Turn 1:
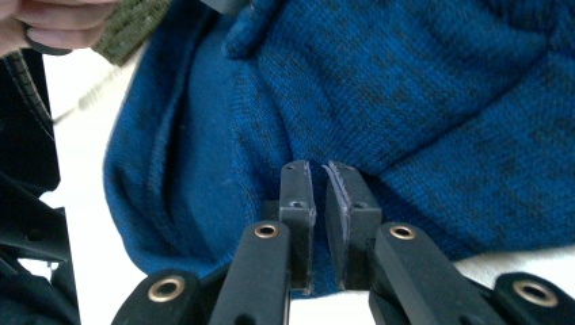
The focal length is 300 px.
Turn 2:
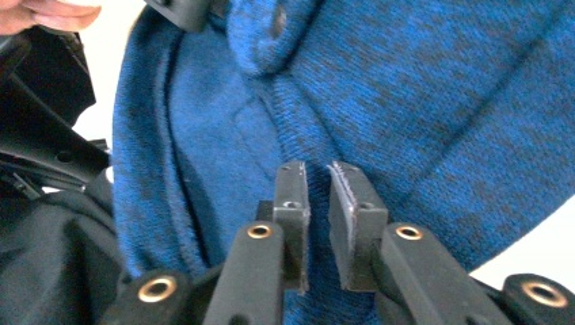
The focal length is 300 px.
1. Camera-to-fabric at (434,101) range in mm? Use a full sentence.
Judging by eye, the fabric at (434,101) is 95 mm from the camera.
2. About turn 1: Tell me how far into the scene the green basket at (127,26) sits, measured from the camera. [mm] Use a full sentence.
Relative to the camera, the green basket at (127,26) sits at a depth of 253 mm.
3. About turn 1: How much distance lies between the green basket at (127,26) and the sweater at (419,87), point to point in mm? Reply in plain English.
Straight-line distance, the green basket at (127,26) to the sweater at (419,87): 251 mm.
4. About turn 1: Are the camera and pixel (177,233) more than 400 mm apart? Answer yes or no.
No
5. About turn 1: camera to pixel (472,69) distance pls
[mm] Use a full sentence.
Pixel (472,69) is at a depth of 107 mm.
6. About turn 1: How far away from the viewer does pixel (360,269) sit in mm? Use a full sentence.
Pixel (360,269) sits 78 mm from the camera.
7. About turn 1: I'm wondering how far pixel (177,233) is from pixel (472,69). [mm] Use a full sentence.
The distance of pixel (472,69) from pixel (177,233) is about 154 mm.
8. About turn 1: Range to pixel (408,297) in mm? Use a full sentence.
Pixel (408,297) sits 55 mm from the camera.
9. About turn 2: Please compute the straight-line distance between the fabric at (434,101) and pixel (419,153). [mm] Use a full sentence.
A straight line from the fabric at (434,101) to pixel (419,153) would be 17 mm long.
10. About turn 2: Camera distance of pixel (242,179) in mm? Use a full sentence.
In camera coordinates, pixel (242,179) has a depth of 140 mm.
